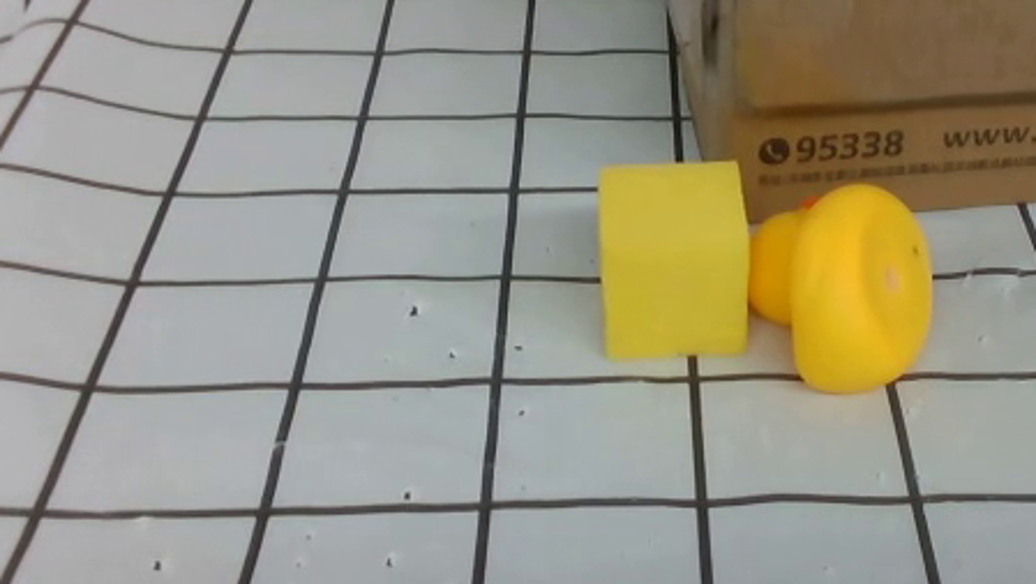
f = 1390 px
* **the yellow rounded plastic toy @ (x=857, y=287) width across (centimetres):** 4
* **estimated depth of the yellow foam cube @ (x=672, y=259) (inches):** 13
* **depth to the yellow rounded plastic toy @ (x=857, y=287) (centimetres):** 32
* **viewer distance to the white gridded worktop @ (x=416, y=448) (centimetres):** 32
